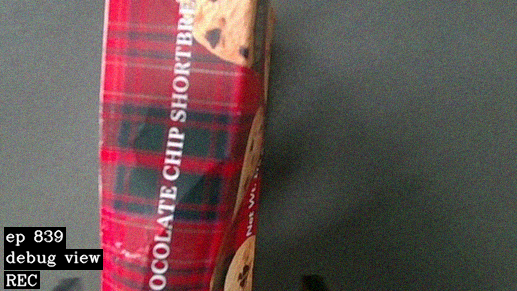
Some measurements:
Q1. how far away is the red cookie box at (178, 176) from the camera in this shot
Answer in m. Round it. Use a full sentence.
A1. The red cookie box at (178, 176) sits 0.11 m from the camera.

